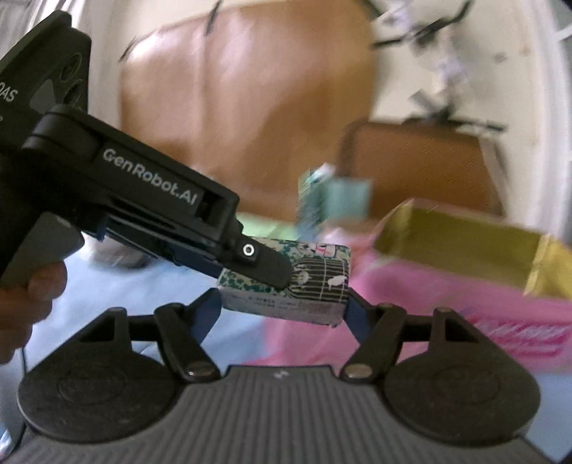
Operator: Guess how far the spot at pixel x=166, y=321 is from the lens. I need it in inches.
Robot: 3.1
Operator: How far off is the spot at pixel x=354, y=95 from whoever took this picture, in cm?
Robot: 49.4
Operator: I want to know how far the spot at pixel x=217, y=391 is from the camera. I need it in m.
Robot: 0.049
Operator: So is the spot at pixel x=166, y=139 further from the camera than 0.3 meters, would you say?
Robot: yes
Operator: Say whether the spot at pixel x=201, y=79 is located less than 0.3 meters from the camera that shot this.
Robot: no
